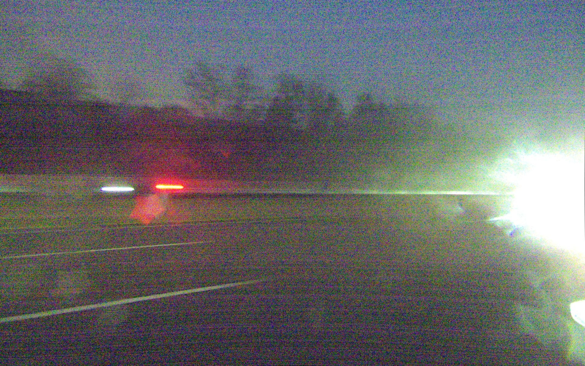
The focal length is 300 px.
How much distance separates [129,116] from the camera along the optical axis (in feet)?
144

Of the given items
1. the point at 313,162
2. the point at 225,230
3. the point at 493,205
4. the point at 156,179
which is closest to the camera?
the point at 225,230

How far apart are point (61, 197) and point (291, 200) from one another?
9443 mm

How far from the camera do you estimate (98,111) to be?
4139 cm

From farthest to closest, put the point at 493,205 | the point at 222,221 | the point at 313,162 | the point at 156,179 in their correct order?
the point at 313,162 → the point at 156,179 → the point at 493,205 → the point at 222,221

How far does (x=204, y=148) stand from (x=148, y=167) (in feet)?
25.4

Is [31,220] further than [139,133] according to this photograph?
No

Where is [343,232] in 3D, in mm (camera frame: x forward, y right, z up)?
(9655, 1556, -1450)

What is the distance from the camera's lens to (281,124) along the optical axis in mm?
51385

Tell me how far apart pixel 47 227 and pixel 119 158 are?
27.4 metres

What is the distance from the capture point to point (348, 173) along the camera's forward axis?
53584 millimetres

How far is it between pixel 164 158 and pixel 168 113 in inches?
506

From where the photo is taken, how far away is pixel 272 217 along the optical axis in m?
14.6

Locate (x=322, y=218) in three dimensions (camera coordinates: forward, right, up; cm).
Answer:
(1382, 126, -146)

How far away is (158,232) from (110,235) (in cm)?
126

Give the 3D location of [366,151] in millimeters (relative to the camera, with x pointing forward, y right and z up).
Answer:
(61785, 14904, 6740)

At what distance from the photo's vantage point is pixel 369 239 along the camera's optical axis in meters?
8.57

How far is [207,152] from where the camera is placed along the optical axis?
1607 inches

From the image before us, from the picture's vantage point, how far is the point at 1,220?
32.2ft

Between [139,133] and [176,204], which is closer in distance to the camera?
[176,204]

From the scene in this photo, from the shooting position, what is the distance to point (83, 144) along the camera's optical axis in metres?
34.8

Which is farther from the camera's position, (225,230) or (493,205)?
(493,205)

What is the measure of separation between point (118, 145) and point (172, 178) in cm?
815
